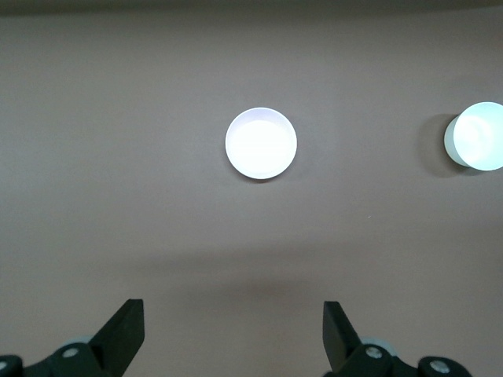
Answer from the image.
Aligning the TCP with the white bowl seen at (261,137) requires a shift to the right.
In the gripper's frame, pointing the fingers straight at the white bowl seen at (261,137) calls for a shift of 2 cm to the right and 12 cm up.
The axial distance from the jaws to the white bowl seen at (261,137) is 39 cm.
